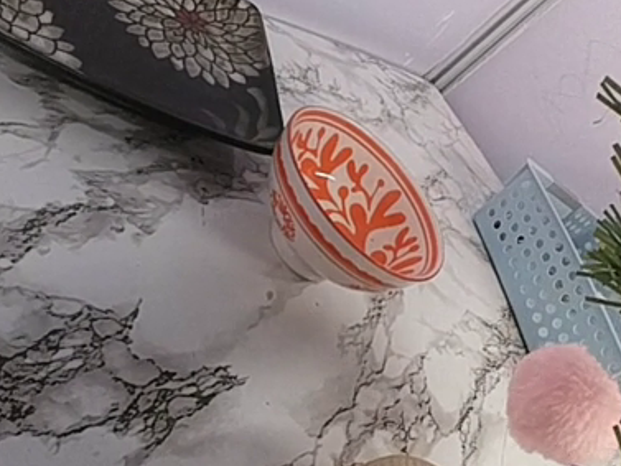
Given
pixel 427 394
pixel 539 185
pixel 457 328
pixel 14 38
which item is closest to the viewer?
pixel 14 38

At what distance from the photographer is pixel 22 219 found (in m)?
0.209

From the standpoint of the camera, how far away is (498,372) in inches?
15.98

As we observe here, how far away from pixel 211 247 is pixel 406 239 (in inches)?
4.72

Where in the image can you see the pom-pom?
(564, 405)

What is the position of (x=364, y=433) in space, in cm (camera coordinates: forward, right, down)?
(27.2, 2.9, 10.3)

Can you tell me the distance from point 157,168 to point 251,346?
4.18 inches

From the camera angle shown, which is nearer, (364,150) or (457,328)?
(364,150)

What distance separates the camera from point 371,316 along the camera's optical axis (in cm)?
33.5

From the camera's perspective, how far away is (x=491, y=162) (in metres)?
0.807

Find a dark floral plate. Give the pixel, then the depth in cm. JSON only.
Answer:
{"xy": [137, 20], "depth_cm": 33.9}

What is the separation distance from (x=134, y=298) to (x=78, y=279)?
2.6cm

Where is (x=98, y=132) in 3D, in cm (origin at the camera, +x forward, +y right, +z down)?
(26.8, -10.8, -5.3)

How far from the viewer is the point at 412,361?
0.337 m

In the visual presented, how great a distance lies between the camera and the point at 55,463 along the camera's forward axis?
0.163 meters

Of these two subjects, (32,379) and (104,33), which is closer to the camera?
(32,379)

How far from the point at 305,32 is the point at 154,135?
0.309m

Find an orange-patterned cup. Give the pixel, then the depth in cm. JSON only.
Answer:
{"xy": [353, 198], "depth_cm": 34.8}

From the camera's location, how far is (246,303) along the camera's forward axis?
0.270 m

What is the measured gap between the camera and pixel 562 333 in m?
0.443
